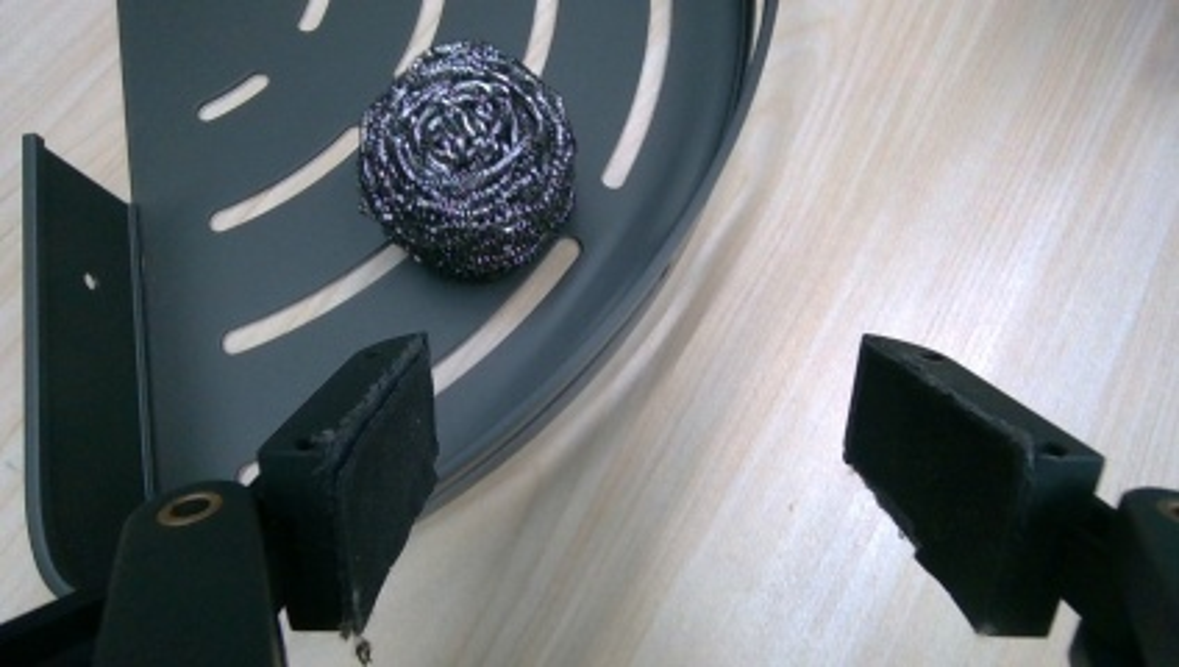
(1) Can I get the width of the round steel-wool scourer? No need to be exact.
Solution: 2 inches
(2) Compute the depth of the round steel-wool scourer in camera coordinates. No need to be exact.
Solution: 6 inches
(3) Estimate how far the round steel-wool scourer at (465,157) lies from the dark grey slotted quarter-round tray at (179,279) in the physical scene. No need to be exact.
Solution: 4 inches
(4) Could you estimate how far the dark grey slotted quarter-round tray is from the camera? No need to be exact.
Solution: 7 inches
